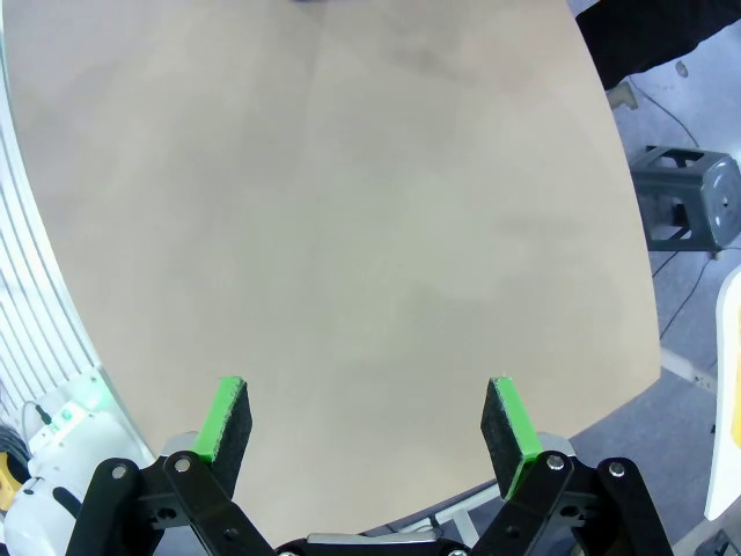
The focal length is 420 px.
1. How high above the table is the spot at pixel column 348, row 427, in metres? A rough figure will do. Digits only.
0.00
